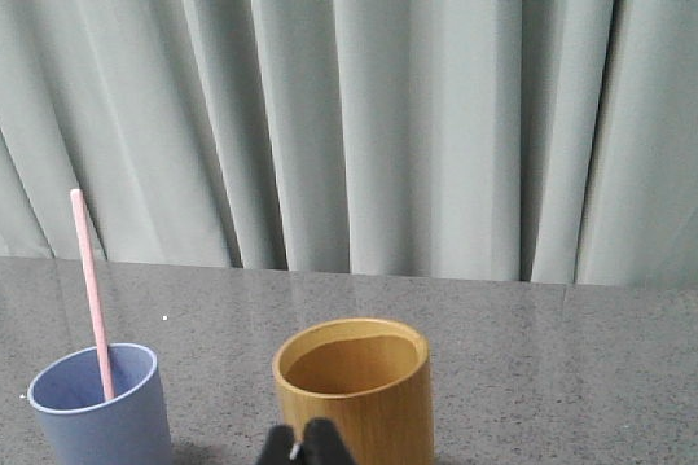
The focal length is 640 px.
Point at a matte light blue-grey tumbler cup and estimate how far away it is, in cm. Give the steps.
Location: (113, 446)
Edges: (58, 461), (164, 413)
Size in pixels = √((164 - 58)² + (461 - 413)²) = 116 px
True size ≈ 6.9 cm
Depth = focal length · true size / size in pixels = 640 · 6.9 / 116 = 38.1 cm
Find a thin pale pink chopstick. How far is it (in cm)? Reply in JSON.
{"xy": [78, 204], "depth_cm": 42.0}
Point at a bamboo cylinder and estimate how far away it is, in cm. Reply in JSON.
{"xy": [358, 372], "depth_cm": 37.4}
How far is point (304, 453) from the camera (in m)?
0.10
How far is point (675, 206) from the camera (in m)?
0.60
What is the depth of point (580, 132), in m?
0.58
